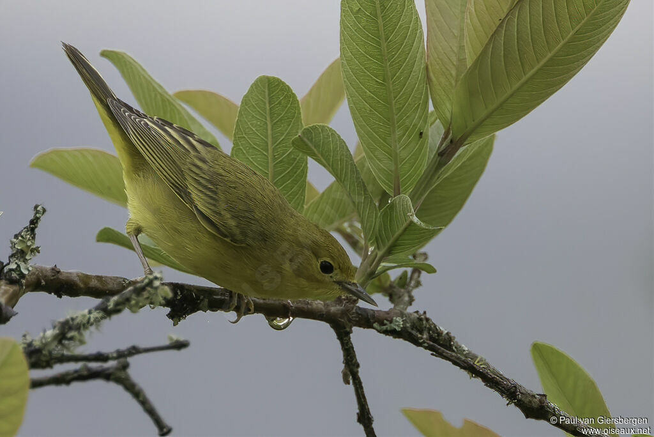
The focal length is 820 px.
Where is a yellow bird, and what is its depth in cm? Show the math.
Location: (215, 211)
Opposite edges: (63, 48), (375, 305)
Apparent size = sqrt((375 - 63)^2 + (305 - 48)^2) = 404 px
True size ≈ 12.4 cm
Distance = focal length * true size / apparent size = 820 * 12.4 / 404 = 25.2 cm
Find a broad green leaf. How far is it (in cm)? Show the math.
Location: (272, 137)
Opposite edges: (257, 77), (297, 209)
Apparent size = sqrt((297 - 257)^2 + (209 - 77)^2) = 138 px
True size ≈ 4.0 cm
Distance = focal length * true size / apparent size = 820 * 4.0 / 138 = 23.8 cm
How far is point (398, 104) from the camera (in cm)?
22.0
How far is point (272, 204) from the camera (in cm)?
25.5
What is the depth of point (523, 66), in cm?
20.7
